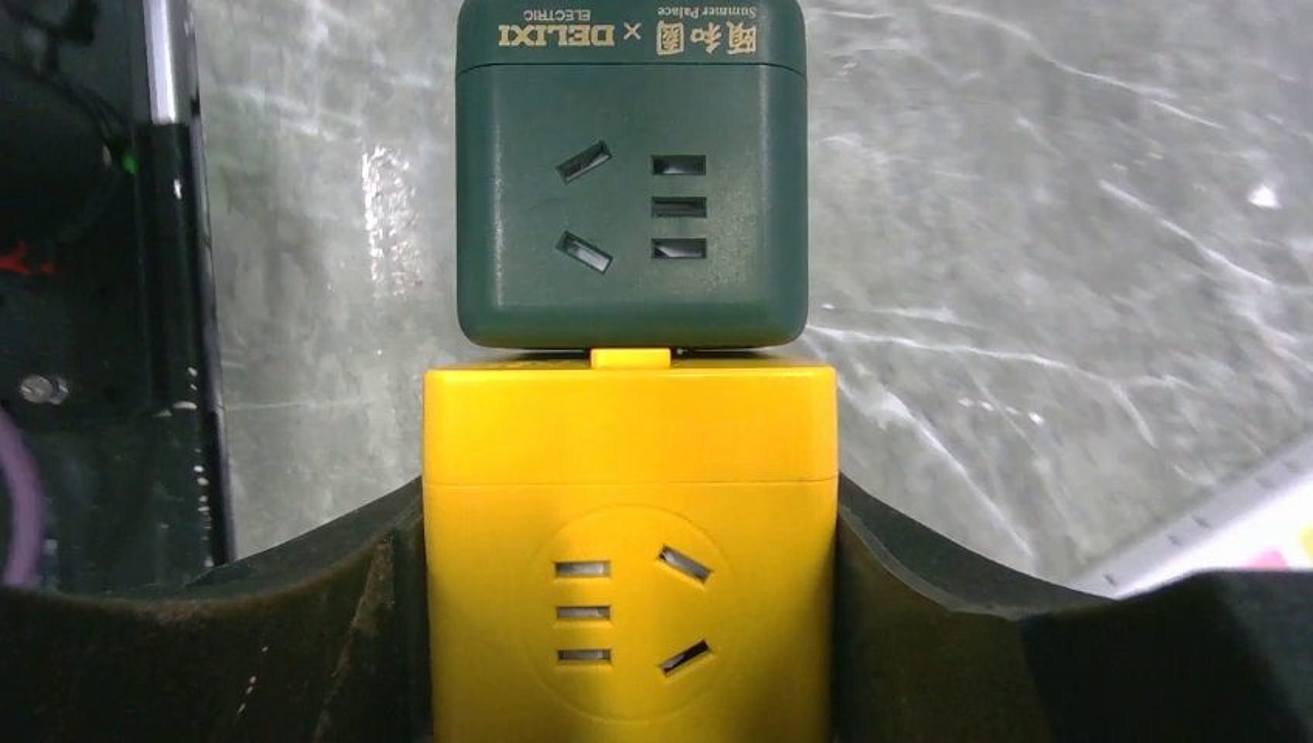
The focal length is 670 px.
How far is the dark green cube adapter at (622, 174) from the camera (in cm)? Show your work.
Physical size ~ 5.3 cm
Edge pixels: (457, 174), (805, 174)
Size in pixels = 805 - 457 = 348 px
Depth = focal length * physical size / size in pixels = 670 * 5.3 / 348 = 10.2 cm
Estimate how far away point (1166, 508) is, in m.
0.269
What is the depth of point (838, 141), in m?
0.276
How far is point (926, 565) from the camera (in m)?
0.078
